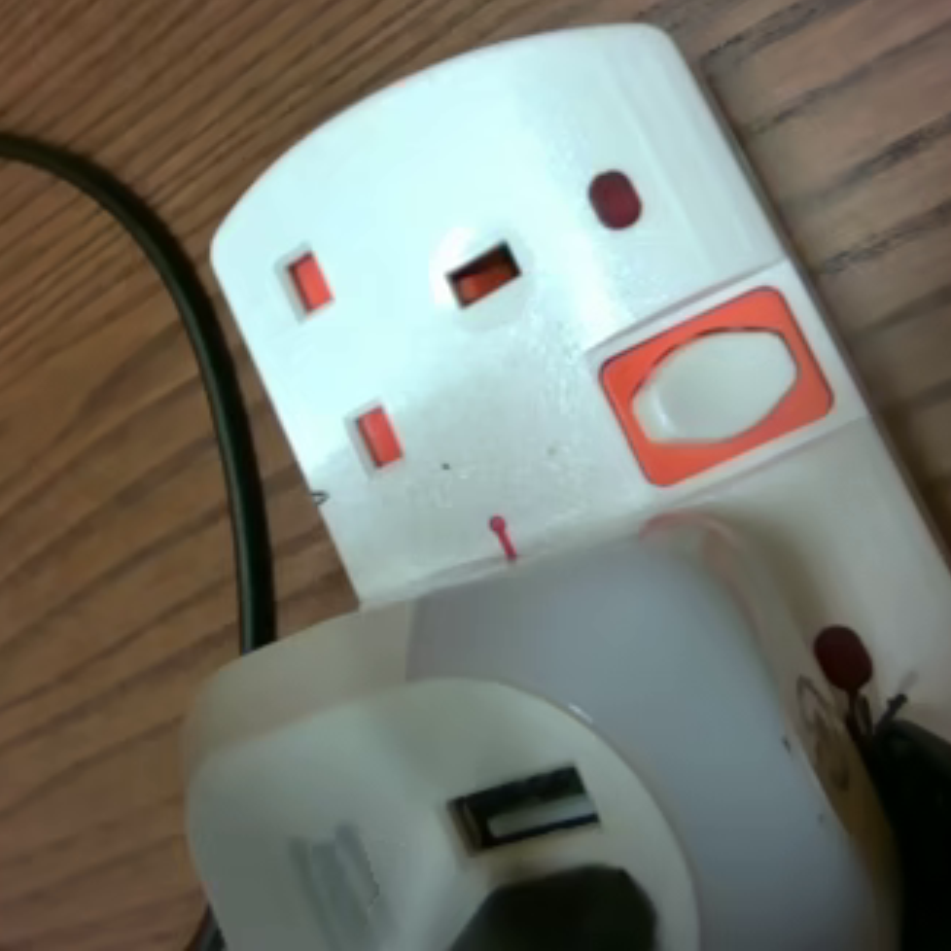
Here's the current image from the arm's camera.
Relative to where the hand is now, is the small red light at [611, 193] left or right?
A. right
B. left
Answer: A
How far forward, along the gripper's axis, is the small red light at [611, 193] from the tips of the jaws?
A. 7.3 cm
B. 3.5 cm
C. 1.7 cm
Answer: B
